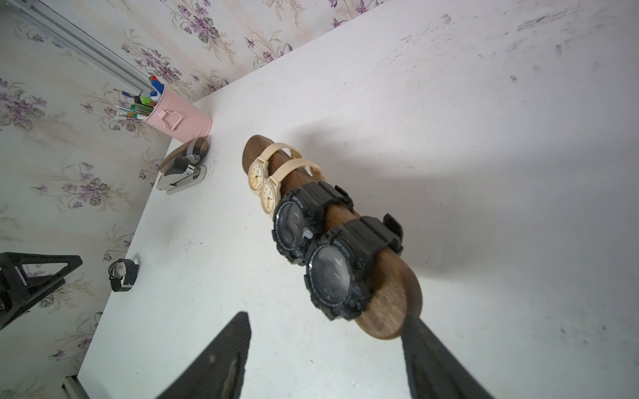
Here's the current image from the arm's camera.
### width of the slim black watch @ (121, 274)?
That'd be about 7.0 centimetres.

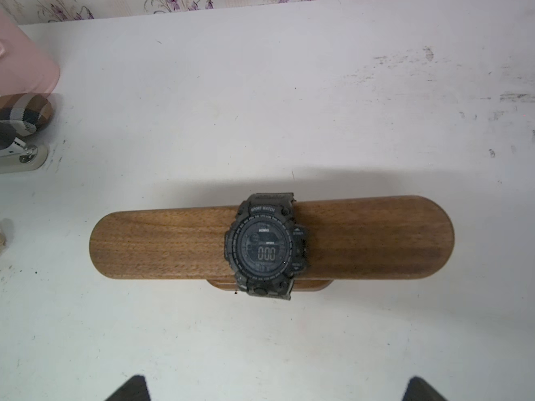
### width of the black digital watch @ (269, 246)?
That'd be about 5.1 centimetres.

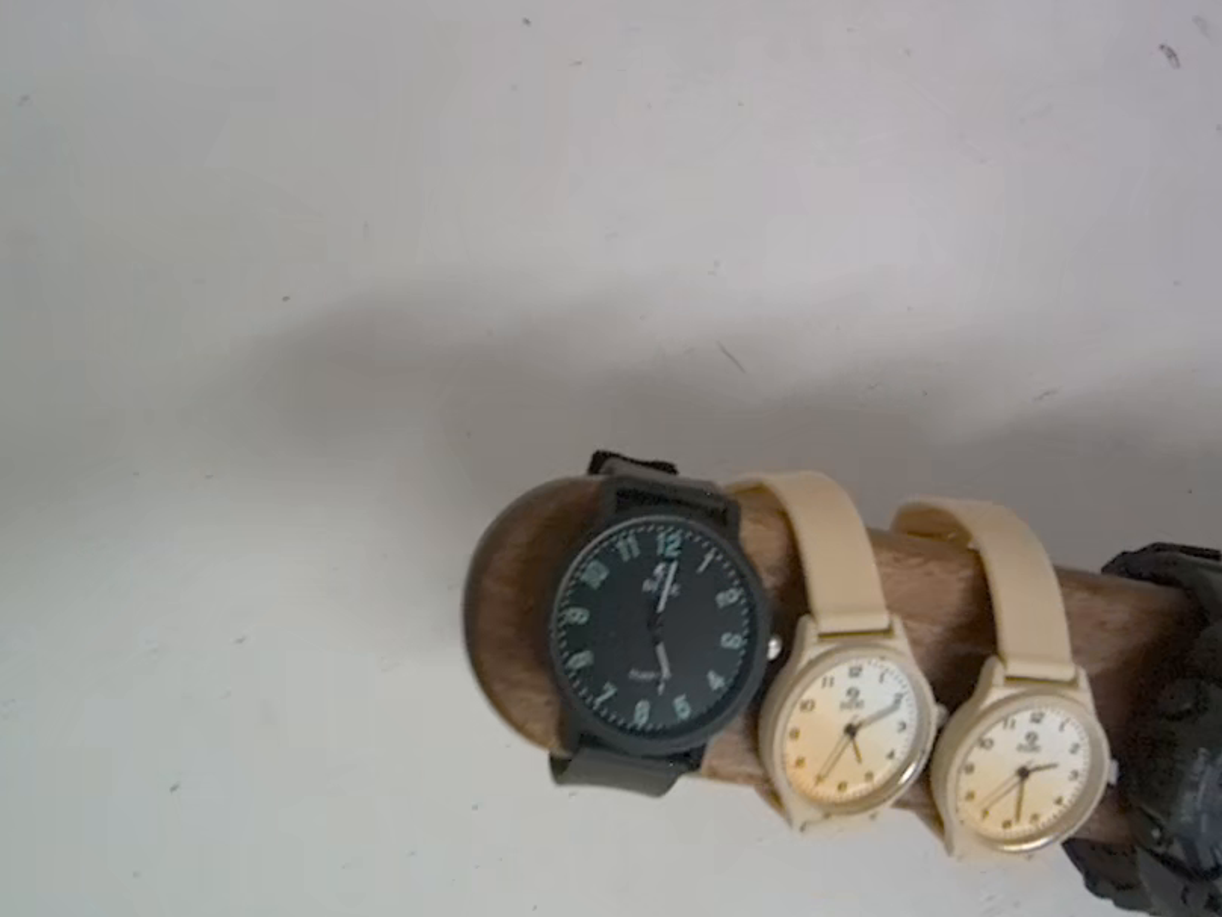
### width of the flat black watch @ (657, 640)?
That'd be about 4.0 centimetres.

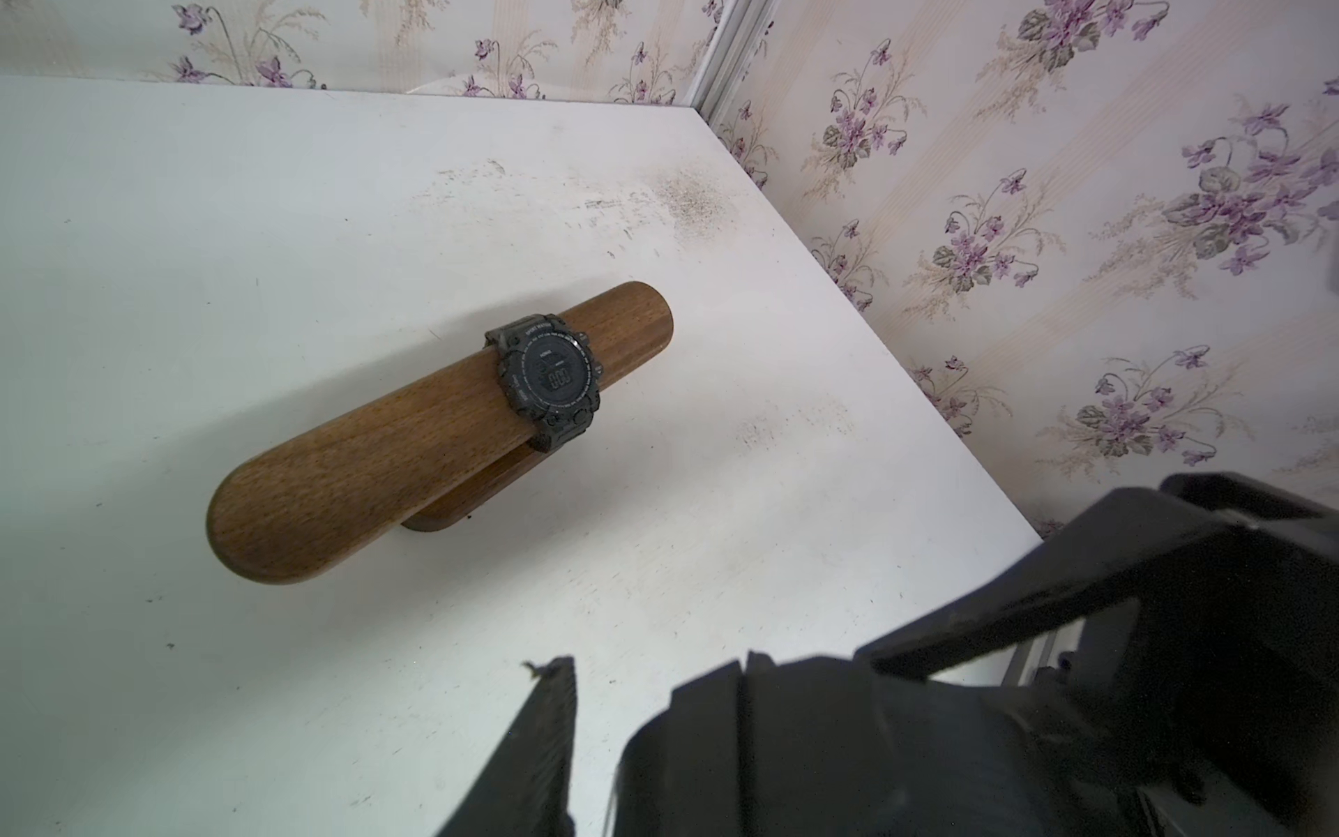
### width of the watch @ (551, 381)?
That'd be about 5.0 centimetres.

